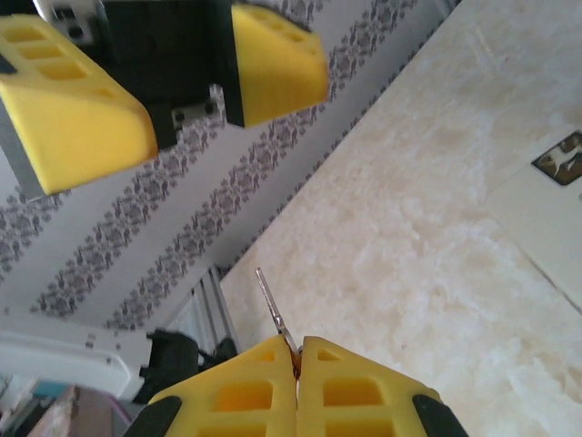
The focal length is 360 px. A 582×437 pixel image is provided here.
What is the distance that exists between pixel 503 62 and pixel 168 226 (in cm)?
62.1

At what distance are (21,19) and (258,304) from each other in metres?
0.508

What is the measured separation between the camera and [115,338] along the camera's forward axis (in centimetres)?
40.8

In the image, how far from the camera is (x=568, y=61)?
41.6cm

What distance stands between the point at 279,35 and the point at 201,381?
14.1 cm

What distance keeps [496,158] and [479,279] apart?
15.3 cm

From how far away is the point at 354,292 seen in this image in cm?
45.7

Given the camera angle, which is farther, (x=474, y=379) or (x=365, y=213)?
(x=365, y=213)

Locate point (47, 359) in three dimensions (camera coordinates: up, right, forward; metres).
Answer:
(-0.139, -0.247, 0.359)

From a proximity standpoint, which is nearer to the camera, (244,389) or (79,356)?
(244,389)

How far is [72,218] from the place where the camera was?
0.637m

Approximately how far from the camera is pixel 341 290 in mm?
473

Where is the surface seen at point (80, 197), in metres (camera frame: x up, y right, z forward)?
(0.045, -0.374, 0.630)

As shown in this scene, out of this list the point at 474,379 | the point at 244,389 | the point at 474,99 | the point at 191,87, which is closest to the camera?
the point at 244,389

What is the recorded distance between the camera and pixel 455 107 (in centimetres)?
50.8

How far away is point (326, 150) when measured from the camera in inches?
29.73

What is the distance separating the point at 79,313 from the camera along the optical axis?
712 millimetres
